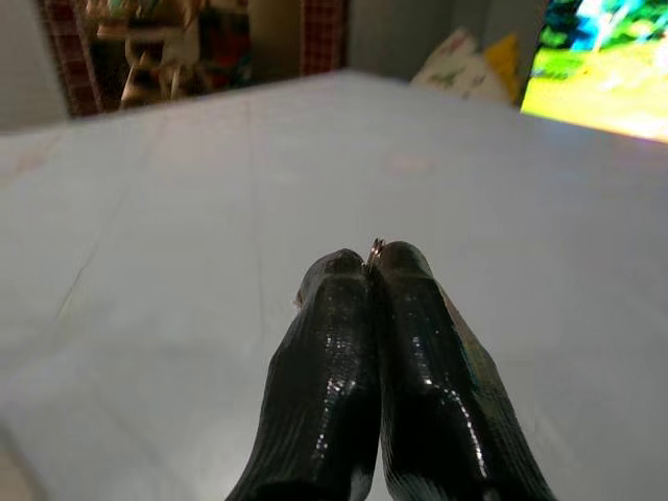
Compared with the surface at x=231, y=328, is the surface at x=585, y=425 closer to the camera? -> Yes.
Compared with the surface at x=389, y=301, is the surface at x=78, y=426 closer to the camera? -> No.
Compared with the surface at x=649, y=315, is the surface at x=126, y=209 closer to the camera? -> No.
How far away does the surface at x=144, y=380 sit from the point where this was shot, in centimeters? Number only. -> 18.4
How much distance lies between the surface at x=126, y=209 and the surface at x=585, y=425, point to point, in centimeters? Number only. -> 32.9
